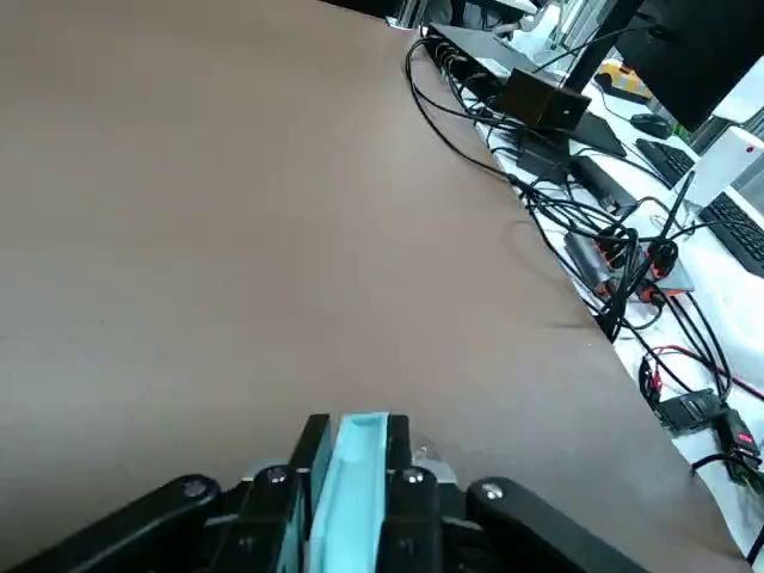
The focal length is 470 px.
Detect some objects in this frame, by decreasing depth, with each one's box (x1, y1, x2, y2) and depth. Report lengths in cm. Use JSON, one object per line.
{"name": "black computer mouse", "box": [630, 113, 672, 140], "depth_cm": 114.2}
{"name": "black keyboard", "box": [636, 138, 695, 186], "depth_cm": 99.7}
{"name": "black keyboard", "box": [700, 192, 764, 278], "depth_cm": 86.6}
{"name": "black monitor", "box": [566, 0, 764, 130], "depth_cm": 79.2}
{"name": "black power adapter", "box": [569, 156, 636, 214], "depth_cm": 78.1}
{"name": "white router", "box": [672, 127, 764, 208], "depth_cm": 70.9}

